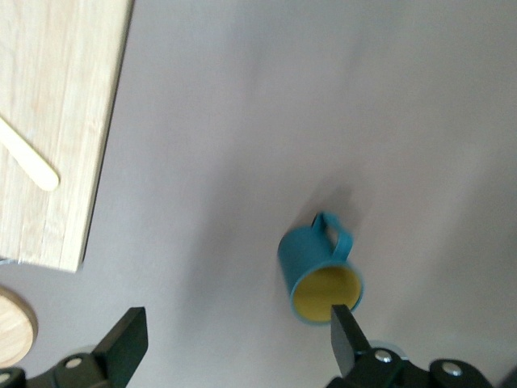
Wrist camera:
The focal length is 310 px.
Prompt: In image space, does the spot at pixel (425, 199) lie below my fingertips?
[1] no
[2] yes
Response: 1

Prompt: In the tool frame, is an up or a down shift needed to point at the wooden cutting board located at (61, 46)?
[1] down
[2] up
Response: 2

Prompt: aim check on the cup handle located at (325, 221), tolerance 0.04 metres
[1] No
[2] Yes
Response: 1

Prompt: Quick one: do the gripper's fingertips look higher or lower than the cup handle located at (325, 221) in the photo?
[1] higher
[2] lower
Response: 2

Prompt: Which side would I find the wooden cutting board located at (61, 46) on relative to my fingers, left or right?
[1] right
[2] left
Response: 2

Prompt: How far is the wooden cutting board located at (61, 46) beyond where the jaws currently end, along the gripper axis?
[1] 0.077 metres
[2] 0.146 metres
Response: 2

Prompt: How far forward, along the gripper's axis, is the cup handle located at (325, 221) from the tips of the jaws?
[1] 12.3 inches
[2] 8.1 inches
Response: 2

